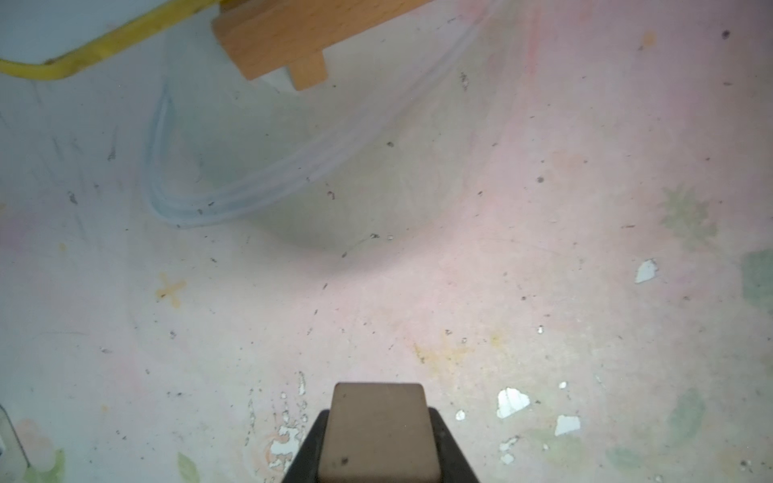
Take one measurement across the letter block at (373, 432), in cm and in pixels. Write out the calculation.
Real size ~ 3.0 cm
Edges: (325, 432), (432, 432)
Size in the image = 432 - 325 = 107 px
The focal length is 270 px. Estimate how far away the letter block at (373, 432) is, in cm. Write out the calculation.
Depth = focal length * real size / size in the image = 270 * 3.0 / 107 = 7.6 cm
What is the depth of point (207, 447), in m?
0.20
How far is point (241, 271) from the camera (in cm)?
17.1
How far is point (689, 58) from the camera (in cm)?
12.4
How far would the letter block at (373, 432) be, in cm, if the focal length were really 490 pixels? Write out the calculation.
Depth = focal length * real size / size in the image = 490 * 3.0 / 107 = 13.7 cm
